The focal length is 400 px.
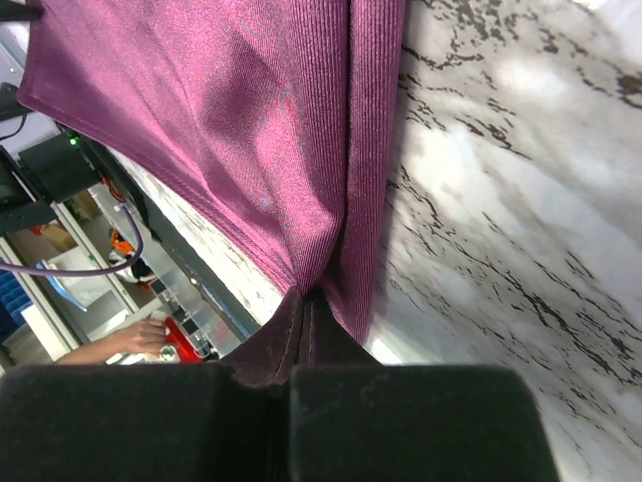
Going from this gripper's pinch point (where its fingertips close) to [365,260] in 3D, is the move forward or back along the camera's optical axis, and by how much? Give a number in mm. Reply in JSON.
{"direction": "back", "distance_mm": 39}

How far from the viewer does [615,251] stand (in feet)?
0.20

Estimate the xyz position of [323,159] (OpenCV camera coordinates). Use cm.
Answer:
(0.0, -1.9, 9.1)

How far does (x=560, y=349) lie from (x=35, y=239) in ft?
9.19

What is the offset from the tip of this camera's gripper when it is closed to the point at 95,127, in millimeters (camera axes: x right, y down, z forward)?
(-133, -90, 88)

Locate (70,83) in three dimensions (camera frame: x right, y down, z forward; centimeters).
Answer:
(-15.1, -9.5, 23.2)

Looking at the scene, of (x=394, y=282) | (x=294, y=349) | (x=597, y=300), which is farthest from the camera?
(x=394, y=282)

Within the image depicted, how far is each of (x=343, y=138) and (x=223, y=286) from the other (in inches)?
11.50

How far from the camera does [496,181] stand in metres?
0.07

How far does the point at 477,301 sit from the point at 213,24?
9.6 centimetres

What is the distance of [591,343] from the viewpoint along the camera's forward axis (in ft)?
0.24

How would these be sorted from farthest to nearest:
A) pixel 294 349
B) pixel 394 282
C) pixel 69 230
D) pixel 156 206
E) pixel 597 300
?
1. pixel 69 230
2. pixel 156 206
3. pixel 394 282
4. pixel 294 349
5. pixel 597 300

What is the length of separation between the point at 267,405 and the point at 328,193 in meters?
0.06

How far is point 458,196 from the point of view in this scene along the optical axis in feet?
0.26

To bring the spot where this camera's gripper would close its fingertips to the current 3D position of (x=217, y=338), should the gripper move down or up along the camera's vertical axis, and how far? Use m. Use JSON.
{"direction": "down", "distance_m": 0.145}

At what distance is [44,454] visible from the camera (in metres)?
0.03

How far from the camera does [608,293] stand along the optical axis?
0.07m

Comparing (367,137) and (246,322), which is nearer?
(367,137)

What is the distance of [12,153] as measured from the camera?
0.42 meters

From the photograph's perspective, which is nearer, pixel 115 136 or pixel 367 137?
pixel 367 137

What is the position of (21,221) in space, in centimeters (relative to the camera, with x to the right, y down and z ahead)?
(-30.3, -2.2, 39.0)

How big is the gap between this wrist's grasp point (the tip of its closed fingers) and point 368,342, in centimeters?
3.5

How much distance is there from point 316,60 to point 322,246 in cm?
5.0

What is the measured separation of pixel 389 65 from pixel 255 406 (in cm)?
5.8

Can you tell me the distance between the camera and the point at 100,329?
7.082ft

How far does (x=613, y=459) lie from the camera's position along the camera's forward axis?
0.293 ft
